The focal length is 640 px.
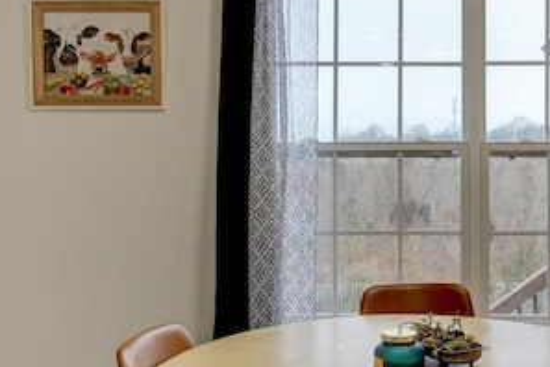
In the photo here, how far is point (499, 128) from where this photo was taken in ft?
9.00

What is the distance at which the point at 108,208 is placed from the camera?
2.98 metres

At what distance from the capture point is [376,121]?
2864 millimetres

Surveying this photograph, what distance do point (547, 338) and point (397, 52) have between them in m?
1.50

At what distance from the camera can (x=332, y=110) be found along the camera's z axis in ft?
9.52

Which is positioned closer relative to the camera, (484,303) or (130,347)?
(130,347)

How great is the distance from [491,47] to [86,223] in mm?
1969

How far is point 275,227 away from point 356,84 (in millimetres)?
752

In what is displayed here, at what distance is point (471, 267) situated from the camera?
275 cm

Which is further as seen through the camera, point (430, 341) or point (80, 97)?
point (80, 97)

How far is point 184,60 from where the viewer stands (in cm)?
291

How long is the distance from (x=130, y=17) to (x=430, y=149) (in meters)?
1.44

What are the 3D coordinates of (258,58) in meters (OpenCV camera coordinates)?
(-0.06, -0.53, 2.73)

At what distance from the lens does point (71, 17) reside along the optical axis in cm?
299

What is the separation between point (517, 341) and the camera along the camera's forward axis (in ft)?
5.91

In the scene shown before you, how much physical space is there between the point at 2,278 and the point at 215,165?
108cm

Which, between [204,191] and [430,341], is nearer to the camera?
[430,341]

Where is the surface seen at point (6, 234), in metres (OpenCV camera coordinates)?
(-1.16, 0.22, 3.09)

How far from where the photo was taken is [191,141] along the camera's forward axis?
2.91 meters

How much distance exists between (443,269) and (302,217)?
69 cm

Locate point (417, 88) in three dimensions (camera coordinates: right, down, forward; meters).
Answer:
(0.65, -0.44, 2.82)
